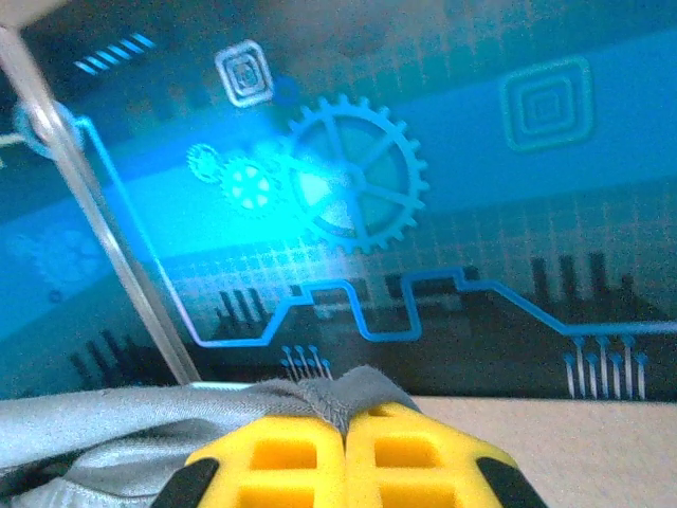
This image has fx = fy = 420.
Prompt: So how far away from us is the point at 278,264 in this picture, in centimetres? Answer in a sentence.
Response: The distance from the camera to the point at 278,264 is 87.6 centimetres.

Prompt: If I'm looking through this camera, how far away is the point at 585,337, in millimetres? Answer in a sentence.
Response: Relative to the camera, the point at 585,337 sits at a depth of 717 millimetres.

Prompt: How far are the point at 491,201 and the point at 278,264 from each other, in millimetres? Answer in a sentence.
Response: Going straight from the point at 491,201 to the point at 278,264 covers 440 millimetres.

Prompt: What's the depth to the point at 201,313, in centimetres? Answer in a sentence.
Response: The distance between the lens and the point at 201,313 is 103.0 centimetres.

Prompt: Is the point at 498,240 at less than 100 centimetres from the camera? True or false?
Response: True

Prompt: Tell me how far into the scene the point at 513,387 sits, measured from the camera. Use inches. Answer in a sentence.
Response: In camera coordinates, the point at 513,387 has a depth of 32.0 inches.

